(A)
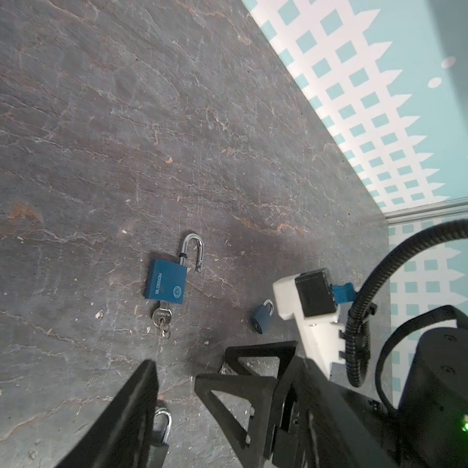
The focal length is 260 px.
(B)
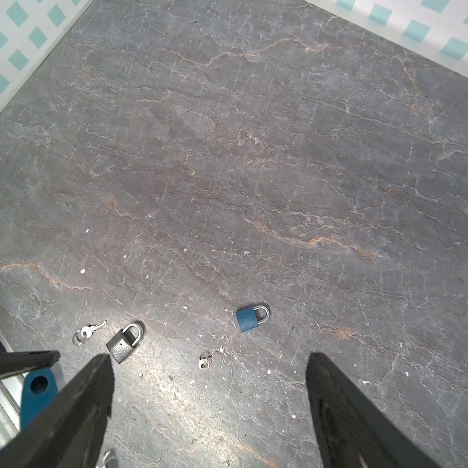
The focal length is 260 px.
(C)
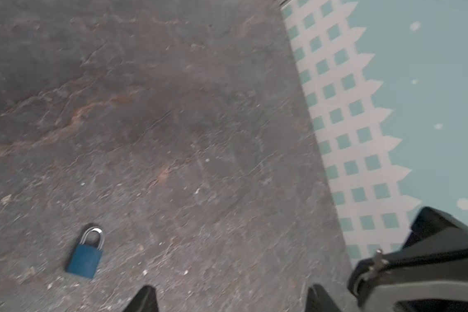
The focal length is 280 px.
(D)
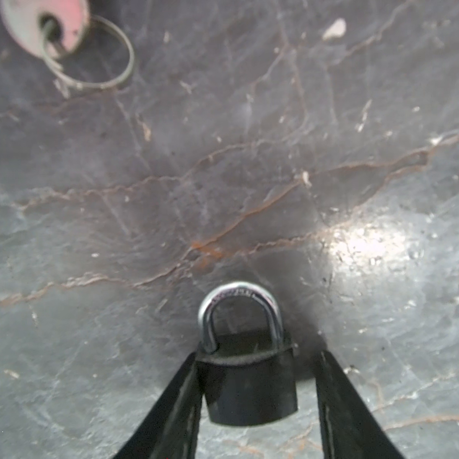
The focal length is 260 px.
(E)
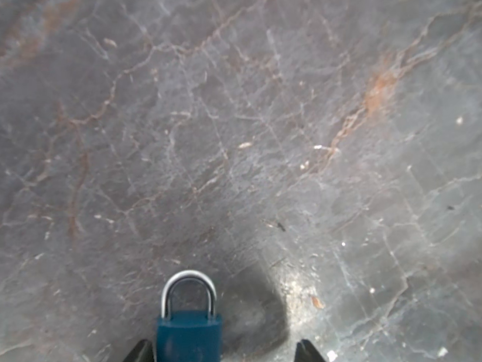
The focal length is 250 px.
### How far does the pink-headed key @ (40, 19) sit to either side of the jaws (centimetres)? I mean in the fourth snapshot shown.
5 centimeters left

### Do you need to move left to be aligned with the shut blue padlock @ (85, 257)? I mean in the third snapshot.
yes

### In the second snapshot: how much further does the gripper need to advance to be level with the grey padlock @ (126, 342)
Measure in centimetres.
approx. 19 centimeters

